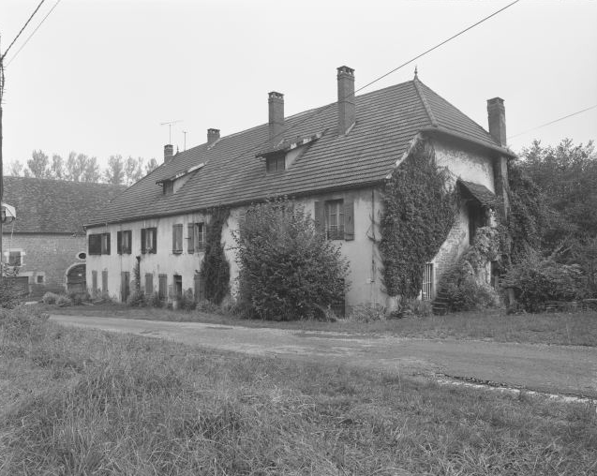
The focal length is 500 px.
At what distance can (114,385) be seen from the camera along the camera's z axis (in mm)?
5123

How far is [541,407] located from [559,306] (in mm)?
10166

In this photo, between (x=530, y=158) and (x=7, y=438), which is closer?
(x=7, y=438)

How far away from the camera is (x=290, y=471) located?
3511 mm

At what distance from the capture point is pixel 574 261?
738 inches

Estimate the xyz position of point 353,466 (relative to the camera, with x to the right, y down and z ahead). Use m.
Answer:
(0.40, 1.67, 3.62)

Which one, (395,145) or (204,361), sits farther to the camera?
(395,145)

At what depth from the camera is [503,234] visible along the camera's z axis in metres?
20.4

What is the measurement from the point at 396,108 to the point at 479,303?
8.50 m

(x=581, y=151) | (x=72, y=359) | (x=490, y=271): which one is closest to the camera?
(x=72, y=359)

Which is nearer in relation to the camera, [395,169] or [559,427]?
[559,427]

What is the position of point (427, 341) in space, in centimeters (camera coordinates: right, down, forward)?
(276, 221, 1061)

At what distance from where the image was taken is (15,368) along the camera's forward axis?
6205mm

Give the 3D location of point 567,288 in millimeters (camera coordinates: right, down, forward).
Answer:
(7600, 1416, 14043)

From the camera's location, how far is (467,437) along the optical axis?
163 inches

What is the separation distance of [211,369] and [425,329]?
727 centimetres

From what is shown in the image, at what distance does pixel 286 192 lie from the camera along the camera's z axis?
1982 cm

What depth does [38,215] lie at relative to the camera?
39.6 metres

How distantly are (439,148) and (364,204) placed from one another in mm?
4192

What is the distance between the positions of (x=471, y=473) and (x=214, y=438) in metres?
1.99

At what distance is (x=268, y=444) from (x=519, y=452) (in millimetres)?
1948

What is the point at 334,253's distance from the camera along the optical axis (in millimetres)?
17408

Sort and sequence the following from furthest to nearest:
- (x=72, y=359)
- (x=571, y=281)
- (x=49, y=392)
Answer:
1. (x=571, y=281)
2. (x=72, y=359)
3. (x=49, y=392)
